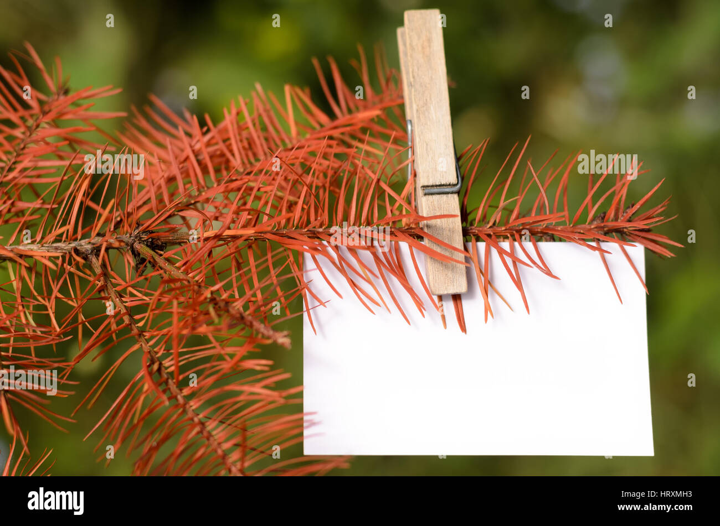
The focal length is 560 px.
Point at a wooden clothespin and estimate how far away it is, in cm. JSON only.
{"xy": [432, 143], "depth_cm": 13.5}
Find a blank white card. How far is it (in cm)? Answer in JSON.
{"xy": [484, 365], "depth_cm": 14.7}
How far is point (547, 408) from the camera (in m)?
0.148
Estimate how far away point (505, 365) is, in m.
0.147
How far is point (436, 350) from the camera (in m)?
0.146
